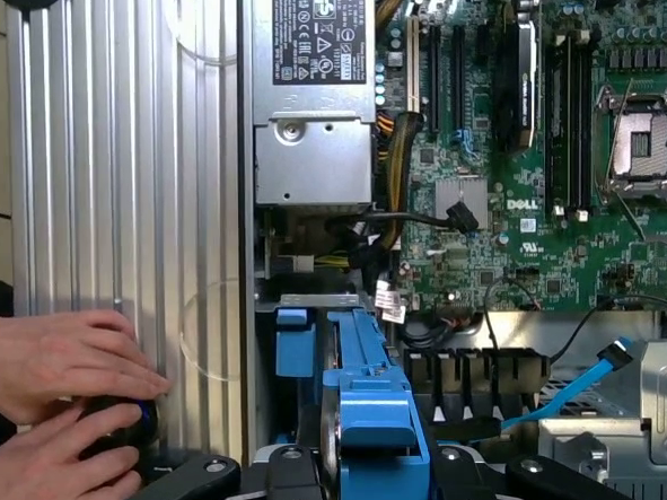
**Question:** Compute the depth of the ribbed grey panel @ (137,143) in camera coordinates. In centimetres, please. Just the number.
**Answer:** 41.6

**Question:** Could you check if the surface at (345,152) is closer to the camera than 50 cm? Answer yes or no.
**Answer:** Yes

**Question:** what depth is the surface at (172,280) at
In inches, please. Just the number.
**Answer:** 16.5

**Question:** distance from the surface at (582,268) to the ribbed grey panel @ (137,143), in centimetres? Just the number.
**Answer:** 42.2

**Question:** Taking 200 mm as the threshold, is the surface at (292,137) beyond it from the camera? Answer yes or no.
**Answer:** Yes

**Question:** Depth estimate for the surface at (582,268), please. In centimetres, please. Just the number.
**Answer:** 39.0

